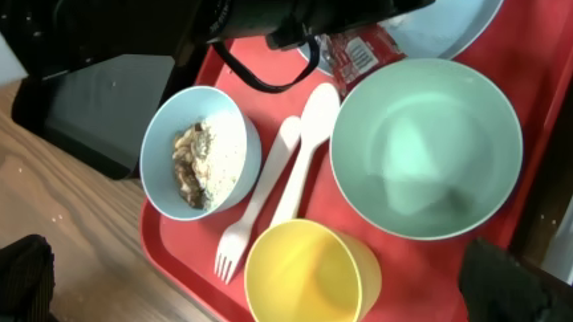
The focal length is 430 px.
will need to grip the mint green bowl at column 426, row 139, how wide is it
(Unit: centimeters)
11.9 cm or so.
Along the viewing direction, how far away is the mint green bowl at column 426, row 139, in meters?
Somewhere near 0.318 m.
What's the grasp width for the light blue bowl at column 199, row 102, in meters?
0.114 m or so.
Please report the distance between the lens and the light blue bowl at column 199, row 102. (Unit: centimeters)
Its depth is about 40.8 cm.
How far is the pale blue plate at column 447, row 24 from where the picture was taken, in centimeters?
33.4 cm or so.
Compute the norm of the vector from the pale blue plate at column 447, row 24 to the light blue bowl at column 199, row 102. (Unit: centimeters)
They're about 22.4 cm apart.
